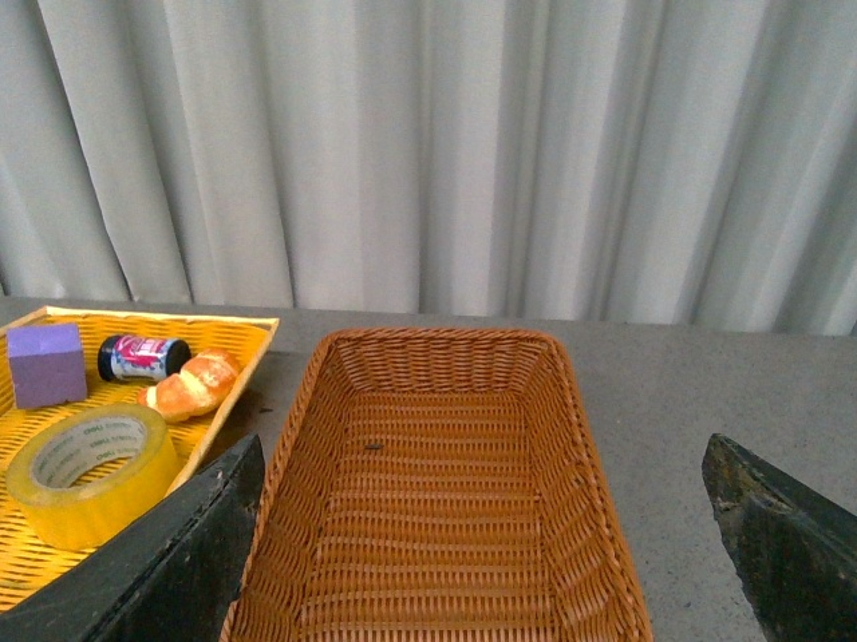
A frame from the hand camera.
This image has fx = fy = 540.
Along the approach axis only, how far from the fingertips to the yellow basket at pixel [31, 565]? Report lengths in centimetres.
I'd say 16.9 cm.
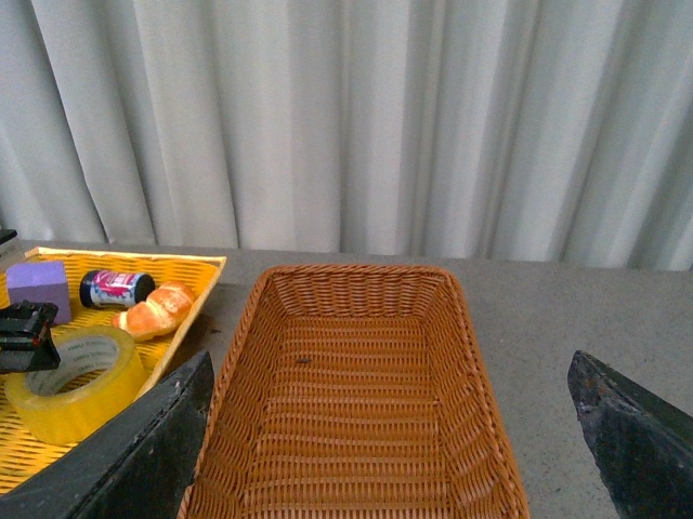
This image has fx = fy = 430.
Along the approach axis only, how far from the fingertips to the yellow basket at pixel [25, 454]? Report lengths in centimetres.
I'd say 17.1 cm.
